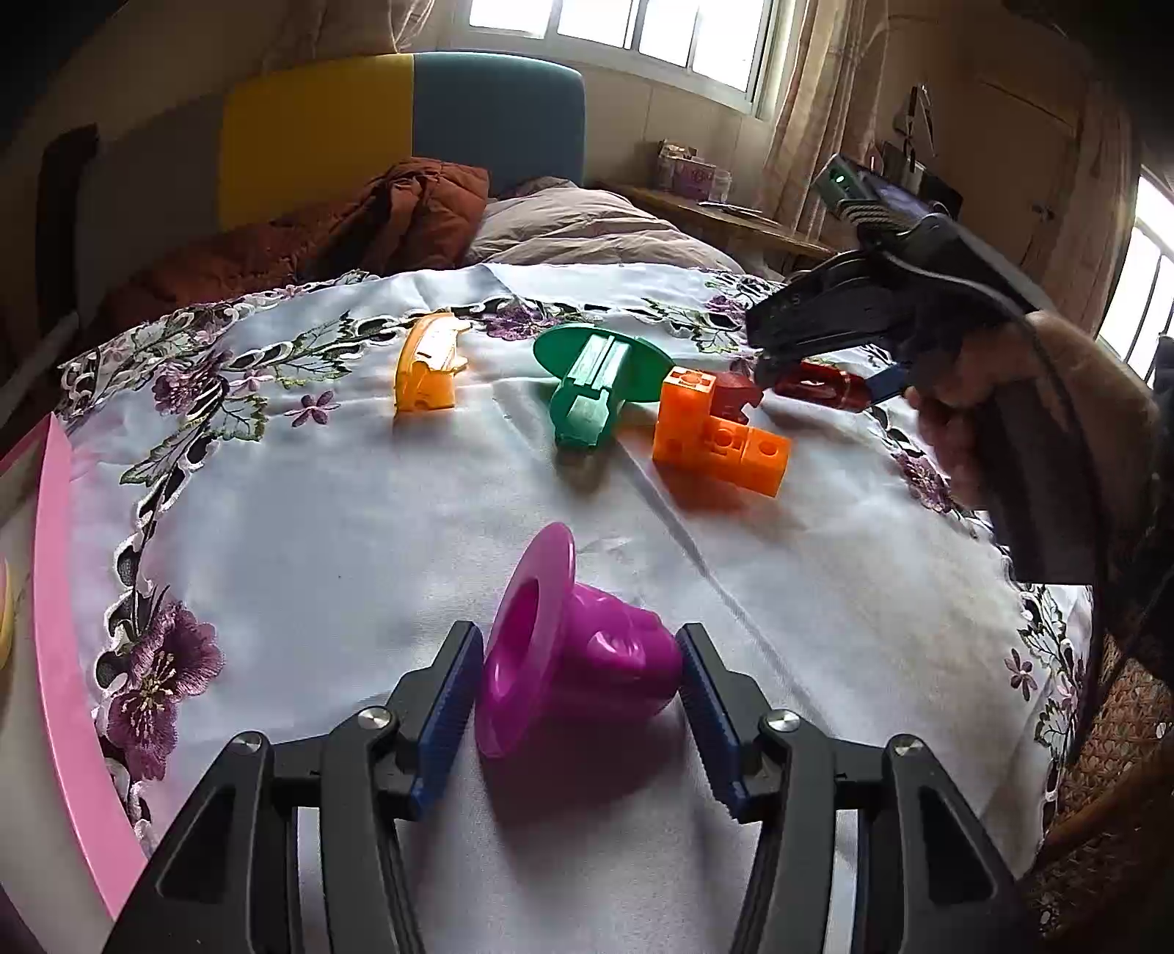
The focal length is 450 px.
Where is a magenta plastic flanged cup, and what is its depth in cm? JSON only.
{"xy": [572, 650], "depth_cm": 9.1}
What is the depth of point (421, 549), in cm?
14.3
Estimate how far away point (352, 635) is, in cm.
11.6
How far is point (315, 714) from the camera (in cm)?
9.6
